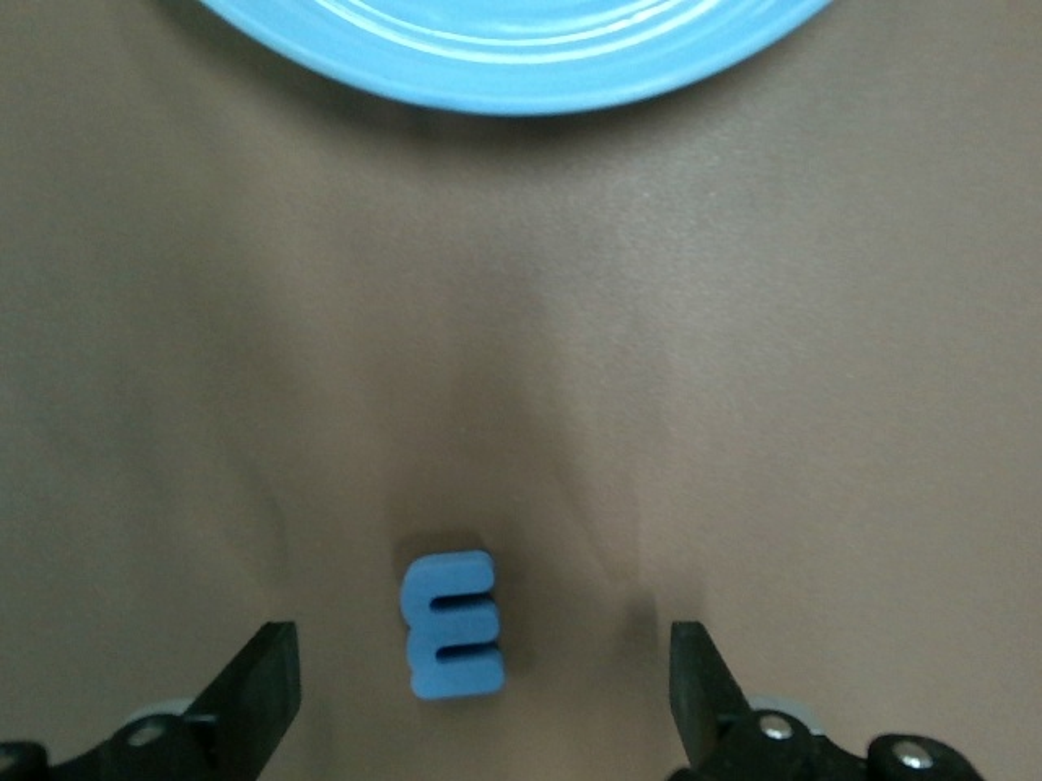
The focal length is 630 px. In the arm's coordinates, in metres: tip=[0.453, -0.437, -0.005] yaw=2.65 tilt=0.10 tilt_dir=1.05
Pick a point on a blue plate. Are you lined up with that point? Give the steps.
Blue plate: pixel (461, 56)
Going straight down, the gripper lands at: (486, 636)
Offset right in the image ≈ -0.002 m
Offset up in the image ≈ 0.139 m
Image right, in the arm's axes = (cos(yaw), sin(yaw)) = (cos(2.65), sin(2.65)) = (-0.882, 0.472)
Image up, in the arm's axes = (-sin(yaw), cos(yaw)) = (-0.472, -0.882)
Move = offset right × image right + offset up × image up = -0.002 × (-0.882, 0.472) + 0.139 × (-0.472, -0.882) = (-0.064, -0.124) m
Target = tip + move = (0.453, -0.437) + (-0.064, -0.124) = (0.389, -0.561) m
Length of the move = √((-0.064)² + (-0.124)²) = 0.140 m
Lined up (within 0.02 m)? 0.140 ≥ 0.02, so no
